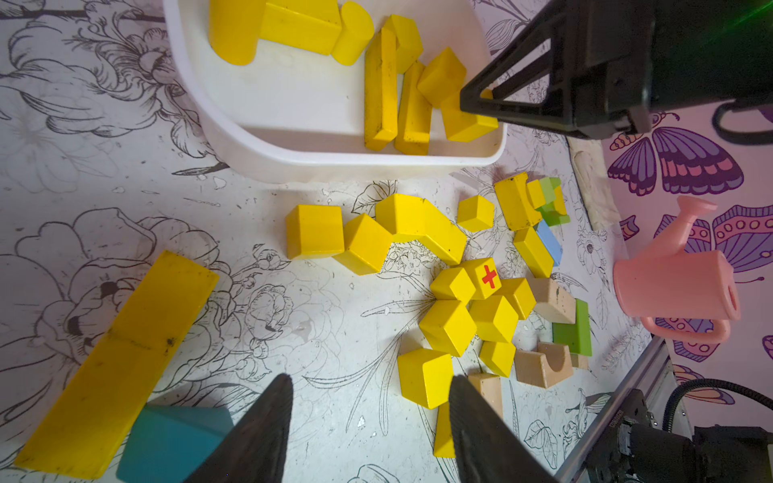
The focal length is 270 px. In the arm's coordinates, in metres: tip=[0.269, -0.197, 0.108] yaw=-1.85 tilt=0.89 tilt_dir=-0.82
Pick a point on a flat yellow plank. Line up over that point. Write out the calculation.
Flat yellow plank: pixel (117, 359)
Going straight down, the gripper lands at: (292, 355)
Gap right in the image ~ -0.084 m
Gap up in the image ~ 0.005 m
Image right, in the arm's axes = (cos(yaw), sin(yaw)) = (cos(-1.85), sin(-1.85)) = (-0.276, -0.961)
Image up, in the arm's axes = (-sin(yaw), cos(yaw)) = (0.961, -0.276)
Move = gap right * image right + gap up * image up = -0.084 * (-0.276, -0.961) + 0.005 * (0.961, -0.276) = (0.028, 0.079) m
Target = tip + move = (0.269, -0.197) + (0.028, 0.079) = (0.297, -0.118) m
Length of the move = sqrt(0.028**2 + 0.079**2) = 0.084 m
Lined up already (within 0.02 m)? 0.084 >= 0.02, so no
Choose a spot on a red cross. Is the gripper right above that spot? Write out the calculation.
Red cross: pixel (488, 276)
Going straight down, the gripper lands at: (292, 355)
Gap right in the image ~ 0.165 m
Gap up in the image ~ 0.055 m
Image right, in the arm's axes = (cos(yaw), sin(yaw)) = (cos(-1.85), sin(-1.85)) = (-0.276, -0.961)
Image up, in the arm's axes = (-sin(yaw), cos(yaw)) = (0.961, -0.276)
Move = gap right * image right + gap up * image up = 0.165 * (-0.276, -0.961) + 0.055 * (0.961, -0.276) = (0.007, -0.174) m
Target = tip + move = (0.269, -0.197) + (0.007, -0.174) = (0.276, -0.371) m
Length of the move = sqrt(0.007**2 + (-0.174)**2) = 0.174 m
Lined up (within 0.02 m)? 0.174 >= 0.02, so no
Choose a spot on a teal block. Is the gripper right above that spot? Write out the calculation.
Teal block: pixel (176, 439)
Going straight down, the gripper lands at: (292, 355)
Gap right in the image ~ -0.057 m
Gap up in the image ~ -0.029 m
Image right, in the arm's axes = (cos(yaw), sin(yaw)) = (cos(-1.85), sin(-1.85)) = (-0.276, -0.961)
Image up, in the arm's axes = (-sin(yaw), cos(yaw)) = (0.961, -0.276)
Move = gap right * image right + gap up * image up = -0.057 * (-0.276, -0.961) + (-0.029) * (0.961, -0.276) = (-0.012, 0.063) m
Target = tip + move = (0.269, -0.197) + (-0.012, 0.063) = (0.257, -0.134) m
Length of the move = sqrt((-0.012)**2 + 0.063**2) = 0.064 m
Lined up (within 0.02 m)? 0.064 >= 0.02, so no
